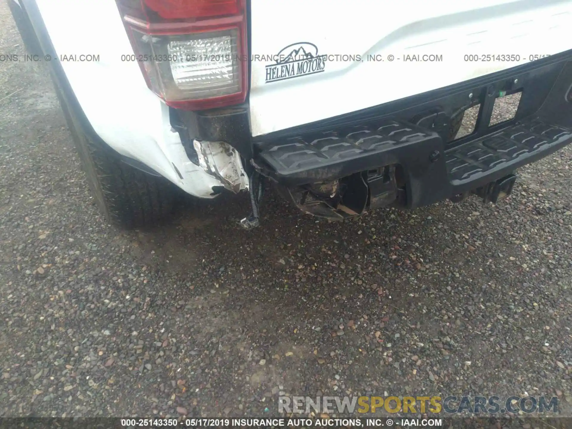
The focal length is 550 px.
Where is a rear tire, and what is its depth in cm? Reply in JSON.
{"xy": [119, 180], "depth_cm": 147.7}
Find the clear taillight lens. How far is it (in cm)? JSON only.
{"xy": [192, 64], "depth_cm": 96.1}
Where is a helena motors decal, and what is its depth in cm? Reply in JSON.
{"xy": [295, 62], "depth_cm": 104.2}
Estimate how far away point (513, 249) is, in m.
1.573
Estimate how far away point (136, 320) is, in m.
1.388
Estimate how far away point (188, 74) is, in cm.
97.0
